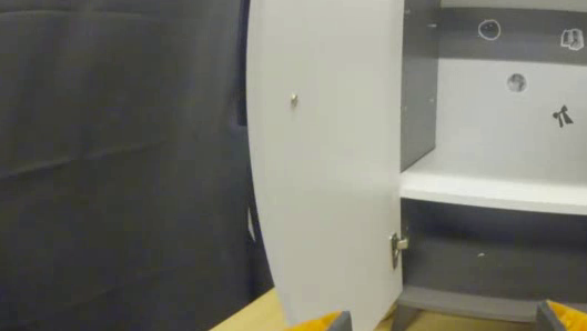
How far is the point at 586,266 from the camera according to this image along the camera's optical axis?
46.2 centimetres

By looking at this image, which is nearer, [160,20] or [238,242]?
[160,20]

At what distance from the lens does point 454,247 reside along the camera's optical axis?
63.8cm

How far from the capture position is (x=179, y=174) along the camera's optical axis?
110.2cm

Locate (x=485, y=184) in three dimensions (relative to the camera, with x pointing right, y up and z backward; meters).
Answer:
(0.276, -0.036, -0.461)

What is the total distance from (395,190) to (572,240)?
40.7 cm

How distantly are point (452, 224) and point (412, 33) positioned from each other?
440 millimetres

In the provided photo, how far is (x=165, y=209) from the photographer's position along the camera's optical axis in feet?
3.529

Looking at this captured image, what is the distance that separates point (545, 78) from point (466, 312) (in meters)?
0.529

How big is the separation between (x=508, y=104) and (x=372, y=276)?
0.475 metres

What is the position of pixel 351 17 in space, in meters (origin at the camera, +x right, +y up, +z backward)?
(0.048, 0.168, -0.327)

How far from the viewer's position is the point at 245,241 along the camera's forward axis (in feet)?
4.205

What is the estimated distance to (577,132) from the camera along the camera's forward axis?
52.8 cm

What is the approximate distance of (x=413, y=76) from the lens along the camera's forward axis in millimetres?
548

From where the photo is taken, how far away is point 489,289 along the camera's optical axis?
494 millimetres

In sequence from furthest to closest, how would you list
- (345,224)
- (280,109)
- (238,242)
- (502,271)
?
1. (238,242)
2. (502,271)
3. (345,224)
4. (280,109)

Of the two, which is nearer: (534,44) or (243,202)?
(534,44)

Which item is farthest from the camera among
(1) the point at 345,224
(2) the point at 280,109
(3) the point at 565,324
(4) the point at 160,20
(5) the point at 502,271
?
(4) the point at 160,20

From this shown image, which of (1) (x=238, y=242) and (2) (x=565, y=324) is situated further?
(1) (x=238, y=242)

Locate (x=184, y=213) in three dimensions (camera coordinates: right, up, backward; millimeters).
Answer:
(-368, -175, -1121)

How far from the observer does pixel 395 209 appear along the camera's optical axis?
0.493m

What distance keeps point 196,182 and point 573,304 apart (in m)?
1.071

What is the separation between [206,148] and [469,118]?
82.8 cm
